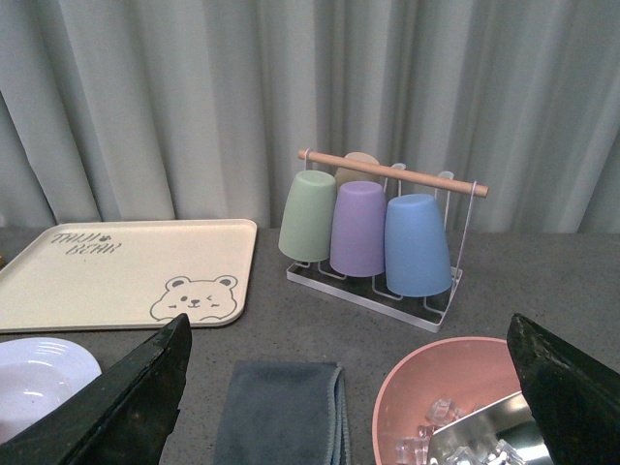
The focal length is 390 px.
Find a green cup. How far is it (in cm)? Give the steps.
Position in the image: (311, 201)
Edge pixels: (302, 260), (312, 171)
Span in the image = √((312 - 302)² + (260 - 171)²) = 90 px
Real span ≈ 11.9 cm
Depth = focal length × real span / span in the image = 390 × 11.9 / 90 = 51.6 cm
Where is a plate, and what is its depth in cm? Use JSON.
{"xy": [44, 370], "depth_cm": 41.8}
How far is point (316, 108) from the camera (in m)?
0.614
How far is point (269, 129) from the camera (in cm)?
65.3
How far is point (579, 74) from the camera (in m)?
0.593
